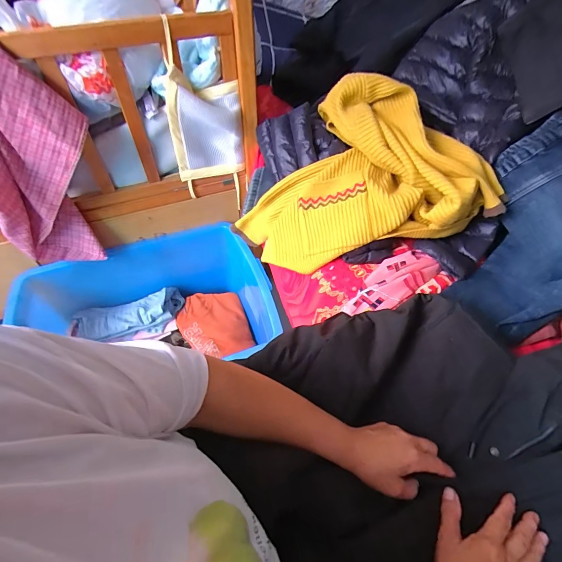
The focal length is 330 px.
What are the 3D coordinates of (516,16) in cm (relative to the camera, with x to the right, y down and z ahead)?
(45.3, -50.8, 64.0)

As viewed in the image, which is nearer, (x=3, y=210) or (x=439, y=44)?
(x=3, y=210)

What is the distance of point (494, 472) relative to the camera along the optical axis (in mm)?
428

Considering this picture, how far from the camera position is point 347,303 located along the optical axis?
621 millimetres

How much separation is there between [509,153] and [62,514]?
813mm

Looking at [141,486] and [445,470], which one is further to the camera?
[445,470]

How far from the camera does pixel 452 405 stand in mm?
468

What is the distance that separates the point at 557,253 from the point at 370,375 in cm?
43.7

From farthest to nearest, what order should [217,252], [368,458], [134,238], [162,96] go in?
[217,252] → [134,238] → [162,96] → [368,458]

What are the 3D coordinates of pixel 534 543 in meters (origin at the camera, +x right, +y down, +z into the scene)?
(0.293, 0.304, 0.386)

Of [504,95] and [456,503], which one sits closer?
[456,503]

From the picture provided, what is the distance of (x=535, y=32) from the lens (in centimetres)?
61.0

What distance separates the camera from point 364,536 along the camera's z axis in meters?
0.350

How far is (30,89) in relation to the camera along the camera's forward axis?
0.549 meters

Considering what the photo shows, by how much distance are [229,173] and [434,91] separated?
0.512 meters

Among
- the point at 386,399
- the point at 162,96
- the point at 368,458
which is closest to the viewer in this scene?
the point at 368,458

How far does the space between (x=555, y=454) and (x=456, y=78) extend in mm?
719

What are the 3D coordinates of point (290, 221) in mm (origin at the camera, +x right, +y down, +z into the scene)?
(19, -127, 711)

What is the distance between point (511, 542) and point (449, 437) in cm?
11.6

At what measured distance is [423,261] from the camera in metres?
0.660

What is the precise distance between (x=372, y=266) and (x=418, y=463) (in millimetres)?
363

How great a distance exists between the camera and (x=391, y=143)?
25.08 inches

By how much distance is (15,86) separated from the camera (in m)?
0.532
